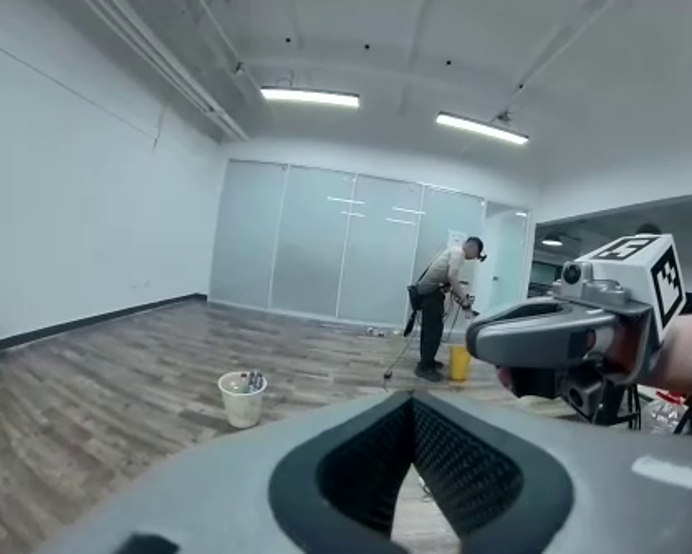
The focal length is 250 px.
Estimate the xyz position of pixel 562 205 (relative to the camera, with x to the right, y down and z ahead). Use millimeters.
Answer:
(3414, -1172, 2997)

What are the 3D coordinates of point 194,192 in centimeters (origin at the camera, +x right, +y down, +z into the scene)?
(-238.2, -126.5, 365.2)

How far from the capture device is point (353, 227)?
12.834ft

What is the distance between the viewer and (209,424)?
1345 millimetres

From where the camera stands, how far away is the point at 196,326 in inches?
115.28

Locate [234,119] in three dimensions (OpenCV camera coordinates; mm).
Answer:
(-1891, -2471, 3621)

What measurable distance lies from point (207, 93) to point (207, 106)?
34.8 cm

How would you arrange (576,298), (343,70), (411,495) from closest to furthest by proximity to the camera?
(576,298), (411,495), (343,70)

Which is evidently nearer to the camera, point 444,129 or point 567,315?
point 567,315

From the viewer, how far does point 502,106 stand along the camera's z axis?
8.848 ft

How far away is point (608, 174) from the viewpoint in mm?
1998

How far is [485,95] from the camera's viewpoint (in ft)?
8.364

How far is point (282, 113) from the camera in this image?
383.2 centimetres

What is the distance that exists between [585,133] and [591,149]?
34.0 cm

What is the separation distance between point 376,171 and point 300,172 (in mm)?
1219

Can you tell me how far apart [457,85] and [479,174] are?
1.583 metres

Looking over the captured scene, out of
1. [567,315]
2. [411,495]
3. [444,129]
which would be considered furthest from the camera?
[444,129]

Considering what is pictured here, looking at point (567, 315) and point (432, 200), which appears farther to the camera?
point (432, 200)

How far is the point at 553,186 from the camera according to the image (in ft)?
10.457

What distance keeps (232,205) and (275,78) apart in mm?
2124

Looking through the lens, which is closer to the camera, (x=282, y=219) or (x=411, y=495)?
(x=411, y=495)

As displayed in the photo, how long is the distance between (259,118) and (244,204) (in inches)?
58.97

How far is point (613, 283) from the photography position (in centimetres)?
12.4
